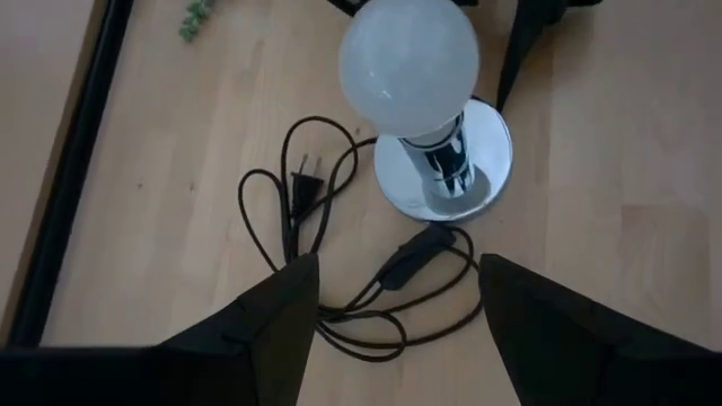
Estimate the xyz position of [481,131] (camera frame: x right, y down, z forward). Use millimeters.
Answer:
(89, -56, 275)

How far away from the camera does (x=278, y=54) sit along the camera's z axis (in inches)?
14.29

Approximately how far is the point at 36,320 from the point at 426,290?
15.41 inches

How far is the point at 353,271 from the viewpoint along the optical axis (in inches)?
11.48

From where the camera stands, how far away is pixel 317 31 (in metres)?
0.358

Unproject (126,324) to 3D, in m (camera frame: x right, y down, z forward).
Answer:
(-0.219, 0.110, 0.334)

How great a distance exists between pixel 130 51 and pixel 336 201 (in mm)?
333

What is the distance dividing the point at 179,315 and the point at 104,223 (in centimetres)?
14.3

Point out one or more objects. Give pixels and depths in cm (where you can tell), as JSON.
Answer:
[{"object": "thin black cord", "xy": [325, 217]}, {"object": "two-pin plug", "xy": [305, 187], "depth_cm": 31.4}, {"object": "inline switch", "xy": [406, 256], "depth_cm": 27.2}]

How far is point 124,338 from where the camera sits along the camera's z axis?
0.330 m

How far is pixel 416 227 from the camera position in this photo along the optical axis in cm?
28.7

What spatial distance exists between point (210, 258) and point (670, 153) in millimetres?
371

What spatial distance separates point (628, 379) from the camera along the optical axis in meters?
0.053

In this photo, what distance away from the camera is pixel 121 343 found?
12.98 inches

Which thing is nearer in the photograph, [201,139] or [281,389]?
[281,389]

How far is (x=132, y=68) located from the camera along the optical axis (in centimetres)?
42.1

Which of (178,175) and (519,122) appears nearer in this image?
(519,122)

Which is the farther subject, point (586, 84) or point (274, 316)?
point (586, 84)
